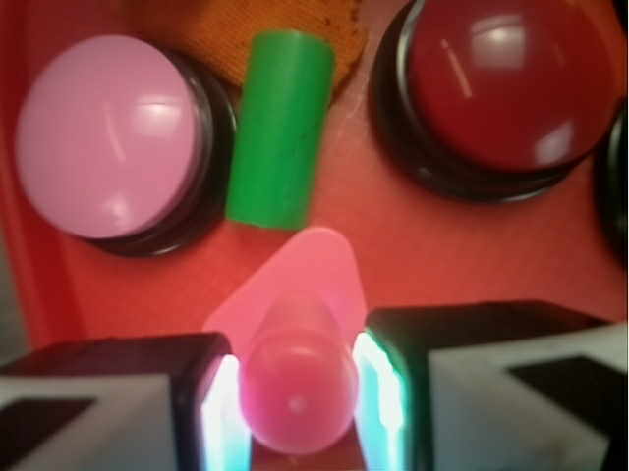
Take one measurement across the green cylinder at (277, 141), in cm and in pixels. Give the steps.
True size ≈ 6.9 cm
Edge pixels: (262, 225), (297, 32)
Size in the image = √((297 − 262)² + (225 − 32)²) = 196 px
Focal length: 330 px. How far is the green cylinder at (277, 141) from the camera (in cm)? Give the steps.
Distance = focal length × true size / size in the image = 330 × 6.9 / 196 = 11.6 cm
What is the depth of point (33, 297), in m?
0.138
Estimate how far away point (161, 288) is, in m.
0.146
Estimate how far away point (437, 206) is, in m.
0.138
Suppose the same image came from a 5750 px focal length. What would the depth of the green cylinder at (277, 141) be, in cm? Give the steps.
Distance = focal length × true size / size in the image = 5750 × 6.9 / 196 = 202.4 cm
